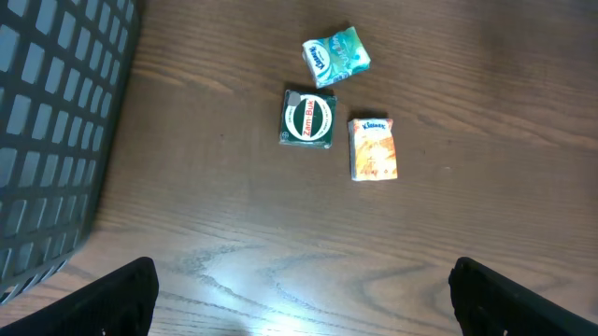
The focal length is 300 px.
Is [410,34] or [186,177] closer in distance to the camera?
[186,177]

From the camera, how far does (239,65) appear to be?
38.1 centimetres

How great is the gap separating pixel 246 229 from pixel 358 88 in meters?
0.229

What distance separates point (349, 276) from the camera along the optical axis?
1.237 feet

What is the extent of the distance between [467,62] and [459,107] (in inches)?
2.59

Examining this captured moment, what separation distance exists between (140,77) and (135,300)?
1.164 ft

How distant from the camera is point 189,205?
0.365m

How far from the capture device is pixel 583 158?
41.6 cm

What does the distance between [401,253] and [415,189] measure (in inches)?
3.32

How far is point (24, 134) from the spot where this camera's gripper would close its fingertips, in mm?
230

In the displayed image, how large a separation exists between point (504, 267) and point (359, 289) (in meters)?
0.197

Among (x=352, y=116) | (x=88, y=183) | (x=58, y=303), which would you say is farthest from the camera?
(x=352, y=116)

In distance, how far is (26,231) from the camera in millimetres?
232

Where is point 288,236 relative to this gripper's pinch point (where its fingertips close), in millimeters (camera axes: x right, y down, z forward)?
(-15, 50, 278)

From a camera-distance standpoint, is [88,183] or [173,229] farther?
[173,229]

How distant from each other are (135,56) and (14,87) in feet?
0.651

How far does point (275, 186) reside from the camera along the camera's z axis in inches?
14.79

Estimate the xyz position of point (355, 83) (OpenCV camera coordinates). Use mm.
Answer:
(70, -111, 394)

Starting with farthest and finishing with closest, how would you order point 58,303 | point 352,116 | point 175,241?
point 352,116 > point 175,241 > point 58,303

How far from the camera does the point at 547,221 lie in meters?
0.406

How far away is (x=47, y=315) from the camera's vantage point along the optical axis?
60 millimetres

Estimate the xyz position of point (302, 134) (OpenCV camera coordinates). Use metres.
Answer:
(0.001, -0.040, 0.359)

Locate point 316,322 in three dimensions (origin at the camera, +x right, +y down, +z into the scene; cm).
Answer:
(1.8, 18.8, 36.9)

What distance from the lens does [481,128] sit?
40.6cm

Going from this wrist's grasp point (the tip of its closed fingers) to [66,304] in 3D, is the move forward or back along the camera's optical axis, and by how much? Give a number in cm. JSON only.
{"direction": "back", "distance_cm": 3.1}

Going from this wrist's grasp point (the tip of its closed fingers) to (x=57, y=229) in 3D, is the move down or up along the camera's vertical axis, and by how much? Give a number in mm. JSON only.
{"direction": "down", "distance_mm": 22}
